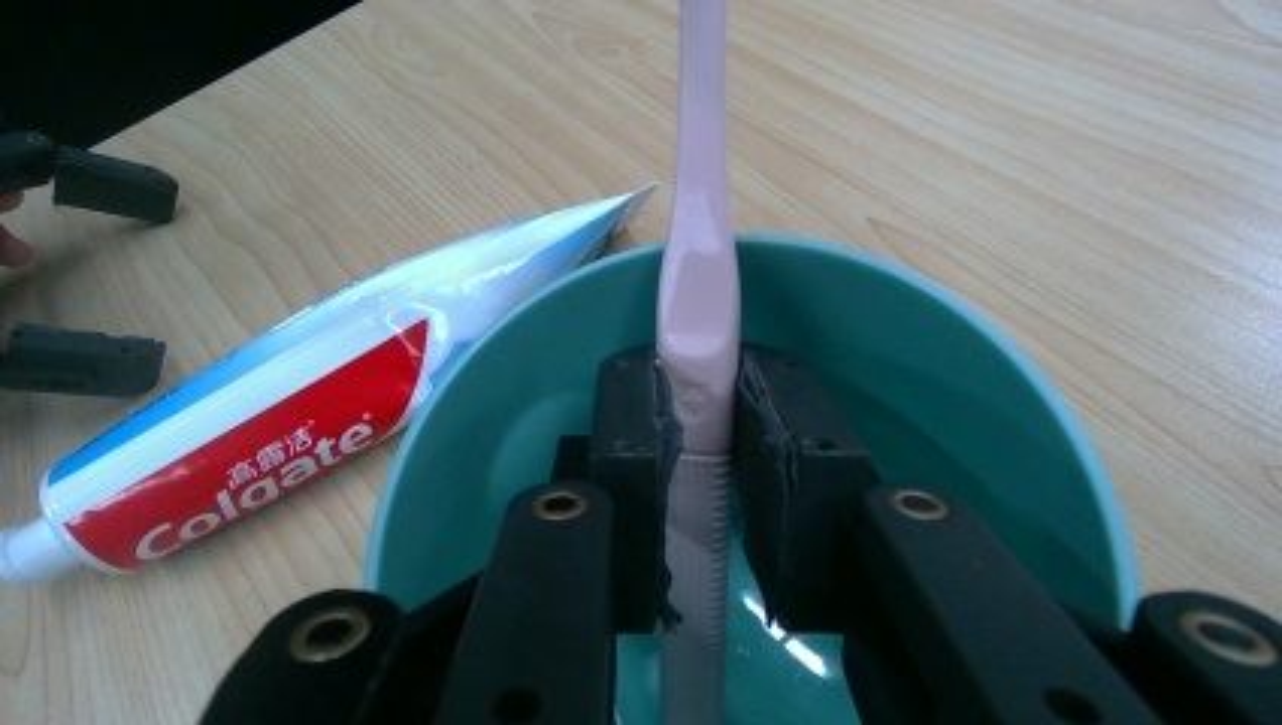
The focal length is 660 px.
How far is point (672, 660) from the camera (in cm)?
10.0
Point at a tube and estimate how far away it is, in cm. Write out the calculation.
Pixel: (322, 385)
Edges: (288, 318), (364, 448)
Size in pixels = √((364 - 288)² + (448 - 318)²) = 151 px
True size ≈ 4.4 cm
Distance = focal length × true size / size in pixels = 660 × 4.4 / 151 = 19.2 cm
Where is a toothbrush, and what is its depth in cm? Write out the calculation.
Pixel: (696, 336)
Edges: (660, 362), (736, 362)
Size in pixels = 736 - 660 = 76 px
True size ≈ 1.1 cm
Distance = focal length × true size / size in pixels = 660 × 1.1 / 76 = 9.6 cm
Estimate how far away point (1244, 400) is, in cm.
17.5
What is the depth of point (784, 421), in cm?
8.0
